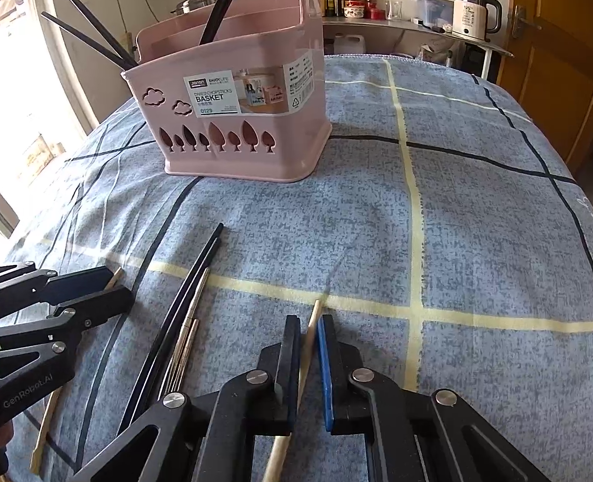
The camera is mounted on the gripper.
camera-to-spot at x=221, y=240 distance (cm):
16.5
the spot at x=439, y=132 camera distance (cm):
21.7
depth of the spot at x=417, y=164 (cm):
18.9
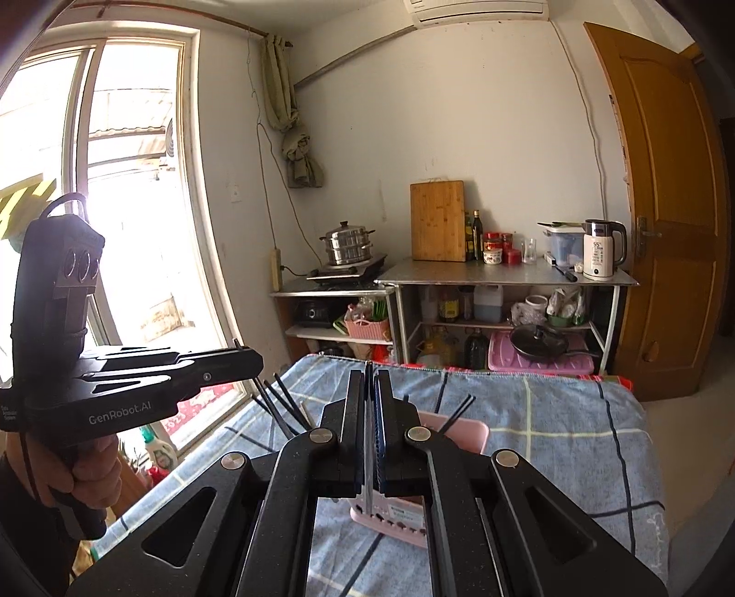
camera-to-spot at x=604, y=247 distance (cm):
78.6
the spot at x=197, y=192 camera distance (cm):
115.0
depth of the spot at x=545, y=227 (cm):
110.1
